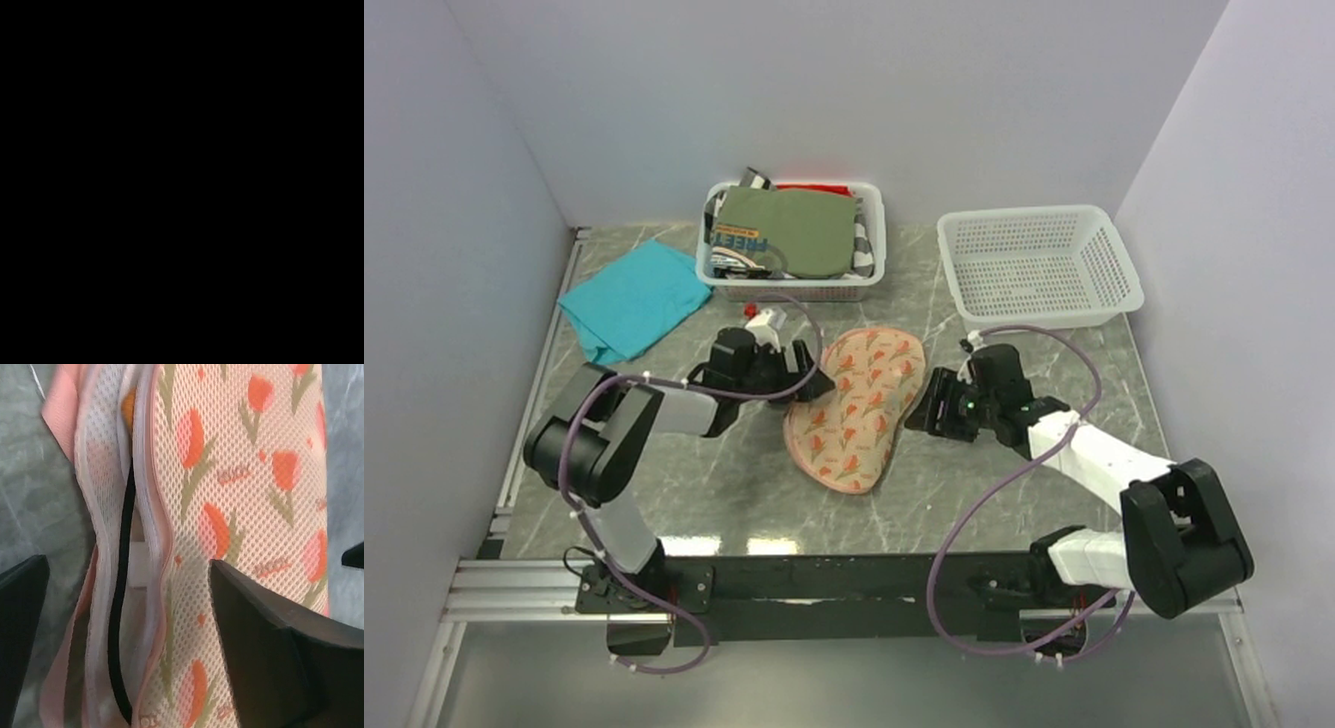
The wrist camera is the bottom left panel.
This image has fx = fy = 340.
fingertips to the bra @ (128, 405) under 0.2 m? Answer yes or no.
Yes.

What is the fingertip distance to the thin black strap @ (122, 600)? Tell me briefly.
Distance from the claw tips to the thin black strap @ (122, 600) is estimated at 17 mm.

